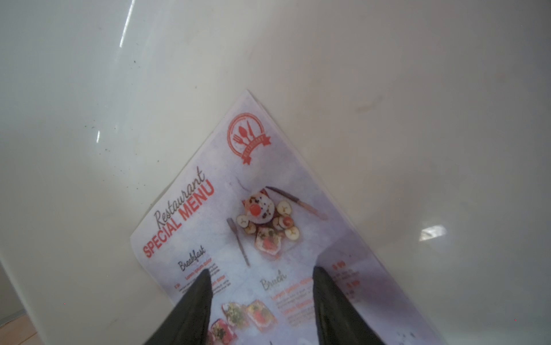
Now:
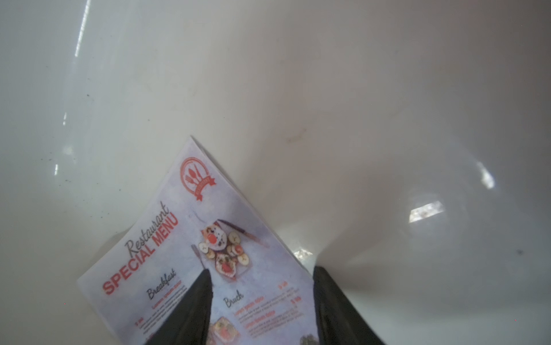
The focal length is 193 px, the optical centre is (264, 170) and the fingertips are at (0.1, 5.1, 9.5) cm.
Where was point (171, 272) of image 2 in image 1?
[199, 249]
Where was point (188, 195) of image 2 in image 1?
[234, 158]
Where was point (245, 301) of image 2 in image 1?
[287, 283]
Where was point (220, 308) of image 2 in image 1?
[256, 290]
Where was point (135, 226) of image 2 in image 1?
[164, 196]
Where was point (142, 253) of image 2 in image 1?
[169, 226]
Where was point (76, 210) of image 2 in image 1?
[113, 179]
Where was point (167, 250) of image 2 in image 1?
[196, 226]
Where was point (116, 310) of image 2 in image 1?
[157, 271]
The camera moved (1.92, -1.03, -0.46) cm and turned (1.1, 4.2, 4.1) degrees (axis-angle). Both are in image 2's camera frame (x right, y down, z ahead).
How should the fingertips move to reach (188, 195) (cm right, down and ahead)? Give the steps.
Match in image 1: (234, 158)
Lens distortion: small
Without the rotation = (234, 158) rotated by (-1.1, -4.2, -4.1) degrees = (219, 164)
Parallax in x = 219 - 188 = 31 px
Pixels from centre = 219 - 264 = -45 px
Depth = (focal length * move right - pixels from centre * move ahead) / parallax = (193 * 1.92 - (-45) * (-0.46)) / 31 = (370.56 - 20.7) / 31 = 349.86 / 31 = 11.3 cm
Right of the camera = (x - centre x) * depth / focal length = (188 - 264) * 11.3 / 193 = -4.4 cm
Down from the camera = (y - centre y) * depth / focal length = (195 - 170) * 11.3 / 193 = 1.5 cm
Offset = (right, down, depth) - fingertips = (-4.4, 1.5, 11.3) - (0.1, 5.1, 9.5) = (-4.5, -3.6, 1.8) cm
If I closed now, would that point be between the fingertips? no
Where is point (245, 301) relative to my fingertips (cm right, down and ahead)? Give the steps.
Match in image 1: (287, 283)
Lens distortion: small
Without the rotation = (287, 283) rotated by (-1.1, -4.2, -4.1) degrees = (281, 286)
Parallax in x = 281 - 245 = 36 px
Pixels from centre = 281 - 264 = 17 px
Depth = (focal length * move right - pixels from centre * move ahead) / parallax = (193 * 1.92 - 17 * (-0.46)) / 36 = (370.56 - (-7.82)) / 36 = 378.38 / 36 = 10.5 cm
Right of the camera ~ -1.0 cm
Down from the camera ~ 6.7 cm
Offset = (right, down, depth) - fingertips = (-1.0, 6.7, 10.5) - (0.1, 5.1, 9.5) = (-1.1, 1.6, 1.0) cm
If I closed now, would that point be between the fingertips? no
